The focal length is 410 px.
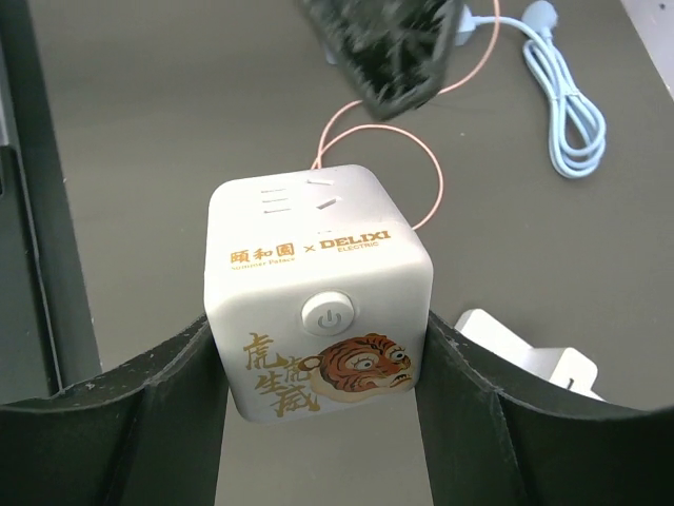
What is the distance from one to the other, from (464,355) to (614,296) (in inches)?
17.04

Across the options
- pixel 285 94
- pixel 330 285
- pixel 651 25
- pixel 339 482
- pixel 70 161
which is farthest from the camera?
pixel 651 25

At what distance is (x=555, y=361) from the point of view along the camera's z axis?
324mm

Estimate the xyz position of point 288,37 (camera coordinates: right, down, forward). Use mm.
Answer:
(-54, -240, 450)

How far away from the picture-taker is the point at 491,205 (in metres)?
0.440

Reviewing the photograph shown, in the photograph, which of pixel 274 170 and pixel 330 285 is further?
pixel 274 170

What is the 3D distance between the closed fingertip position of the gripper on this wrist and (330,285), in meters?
0.057

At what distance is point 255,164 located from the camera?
40.9 centimetres

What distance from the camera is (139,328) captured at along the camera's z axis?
0.358 metres

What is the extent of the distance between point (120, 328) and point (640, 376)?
1.667ft

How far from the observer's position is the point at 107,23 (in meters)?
0.422

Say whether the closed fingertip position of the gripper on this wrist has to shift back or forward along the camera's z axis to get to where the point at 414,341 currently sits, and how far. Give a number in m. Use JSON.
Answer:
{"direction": "back", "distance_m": 0.037}

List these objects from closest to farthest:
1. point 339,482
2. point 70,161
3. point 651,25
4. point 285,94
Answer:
point 339,482, point 70,161, point 285,94, point 651,25

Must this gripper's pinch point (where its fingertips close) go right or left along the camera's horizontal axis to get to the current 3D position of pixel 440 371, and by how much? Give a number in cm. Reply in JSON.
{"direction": "right", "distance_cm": 3.1}

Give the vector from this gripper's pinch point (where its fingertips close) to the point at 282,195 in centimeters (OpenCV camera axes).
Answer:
(-1.2, -3.8, -3.1)

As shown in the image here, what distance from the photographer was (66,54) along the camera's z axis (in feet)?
1.337

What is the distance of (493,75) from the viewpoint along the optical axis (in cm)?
48.0

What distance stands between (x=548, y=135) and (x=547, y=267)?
0.516 feet

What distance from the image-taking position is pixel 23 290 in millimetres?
348

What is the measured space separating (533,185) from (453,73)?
157 mm

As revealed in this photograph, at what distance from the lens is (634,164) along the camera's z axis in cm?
48.2

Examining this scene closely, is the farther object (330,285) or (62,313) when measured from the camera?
(62,313)

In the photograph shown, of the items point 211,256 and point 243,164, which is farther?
point 243,164

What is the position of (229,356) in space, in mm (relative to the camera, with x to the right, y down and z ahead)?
(-27, 25, 102)

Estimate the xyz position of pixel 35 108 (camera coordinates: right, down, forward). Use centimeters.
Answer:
(-29.6, -14.6, 40.0)

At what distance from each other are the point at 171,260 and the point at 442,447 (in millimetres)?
326

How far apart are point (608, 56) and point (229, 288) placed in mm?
618
